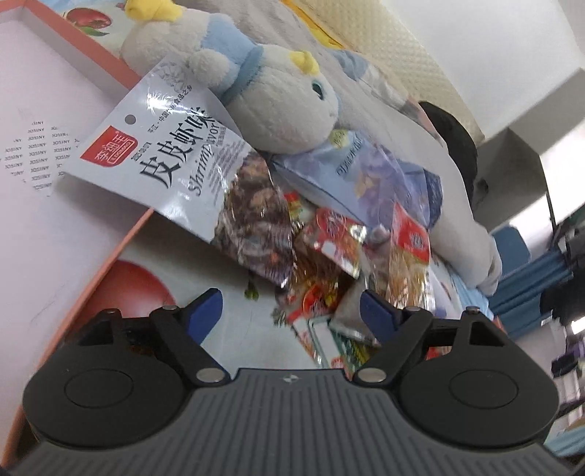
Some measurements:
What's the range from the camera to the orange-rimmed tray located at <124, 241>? 10.0cm
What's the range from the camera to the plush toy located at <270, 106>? 21.0cm
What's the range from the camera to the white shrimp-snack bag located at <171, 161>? 13.9cm
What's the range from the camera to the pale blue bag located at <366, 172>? 32.1cm
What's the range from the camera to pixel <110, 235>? 12.6cm
